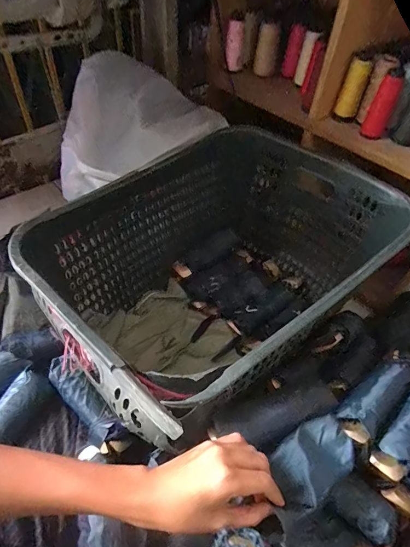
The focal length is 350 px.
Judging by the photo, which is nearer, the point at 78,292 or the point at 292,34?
the point at 78,292

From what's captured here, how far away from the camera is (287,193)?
0.811 m

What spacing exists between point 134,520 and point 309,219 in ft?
2.243

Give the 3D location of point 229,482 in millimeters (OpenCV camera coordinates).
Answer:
(20, 176, 289)

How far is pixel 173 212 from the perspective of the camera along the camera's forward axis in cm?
74.4

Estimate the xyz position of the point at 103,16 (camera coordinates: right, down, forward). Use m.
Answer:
(-0.219, -0.551, 0.789)

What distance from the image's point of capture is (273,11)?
32.49 inches

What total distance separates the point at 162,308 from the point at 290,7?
28.02 inches

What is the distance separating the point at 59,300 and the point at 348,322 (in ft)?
1.583

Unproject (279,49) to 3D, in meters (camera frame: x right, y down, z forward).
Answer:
(0.171, -0.517, 0.859)

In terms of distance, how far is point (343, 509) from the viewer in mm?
388

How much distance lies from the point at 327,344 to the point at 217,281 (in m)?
0.328

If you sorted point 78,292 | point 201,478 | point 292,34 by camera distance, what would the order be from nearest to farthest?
point 201,478 < point 78,292 < point 292,34

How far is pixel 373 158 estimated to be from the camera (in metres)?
0.740

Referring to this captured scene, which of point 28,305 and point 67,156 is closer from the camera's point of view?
point 28,305

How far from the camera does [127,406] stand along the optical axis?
38.6 centimetres

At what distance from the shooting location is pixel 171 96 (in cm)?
84.2

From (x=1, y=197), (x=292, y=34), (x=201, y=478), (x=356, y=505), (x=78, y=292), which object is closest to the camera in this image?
(x=201, y=478)

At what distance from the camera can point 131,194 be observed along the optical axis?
0.646 meters

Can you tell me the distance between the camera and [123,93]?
0.794 meters

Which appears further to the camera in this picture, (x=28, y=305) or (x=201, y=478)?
(x=28, y=305)

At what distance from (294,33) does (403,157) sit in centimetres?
38.2

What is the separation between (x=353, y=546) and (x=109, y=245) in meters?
0.569
